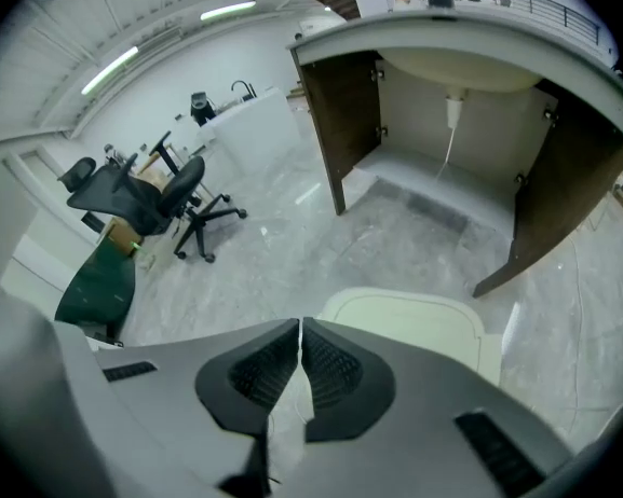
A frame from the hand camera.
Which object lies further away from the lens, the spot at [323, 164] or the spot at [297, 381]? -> Seen from the camera, of the spot at [323, 164] and the spot at [297, 381] the further one is the spot at [323, 164].
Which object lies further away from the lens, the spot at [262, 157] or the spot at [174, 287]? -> Seen from the camera, of the spot at [262, 157] and the spot at [174, 287] the further one is the spot at [262, 157].
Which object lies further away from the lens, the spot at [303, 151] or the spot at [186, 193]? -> Seen from the camera, of the spot at [303, 151] and the spot at [186, 193] the further one is the spot at [303, 151].
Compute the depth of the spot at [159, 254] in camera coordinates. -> The depth at the spot at [159, 254] is 1.29 m.
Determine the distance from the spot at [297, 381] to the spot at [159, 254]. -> Measured in 3D, the distance from the spot at [297, 381] to the spot at [159, 254] is 1.73 m.
